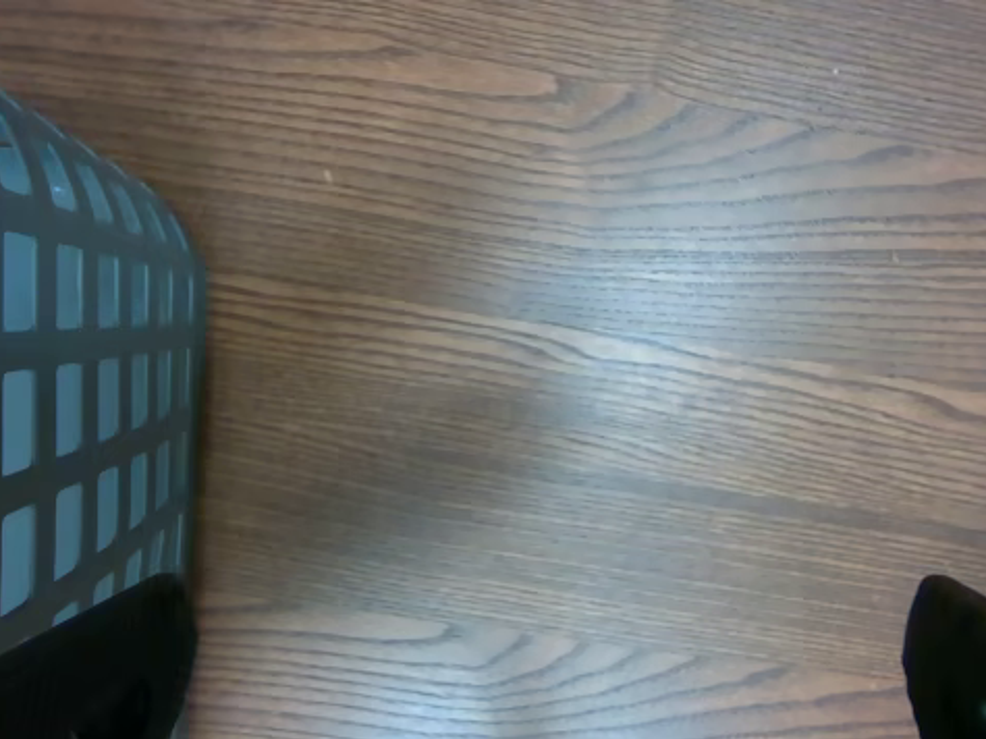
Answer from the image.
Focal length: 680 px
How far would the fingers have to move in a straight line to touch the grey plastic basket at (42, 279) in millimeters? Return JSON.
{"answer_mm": 168}
